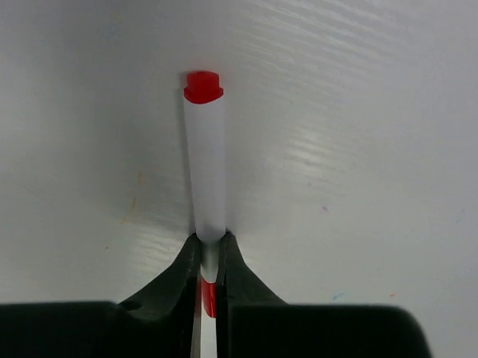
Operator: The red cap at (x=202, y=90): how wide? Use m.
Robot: approximately 0.011 metres
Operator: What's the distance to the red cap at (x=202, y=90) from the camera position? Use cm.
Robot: approximately 10.0 centimetres
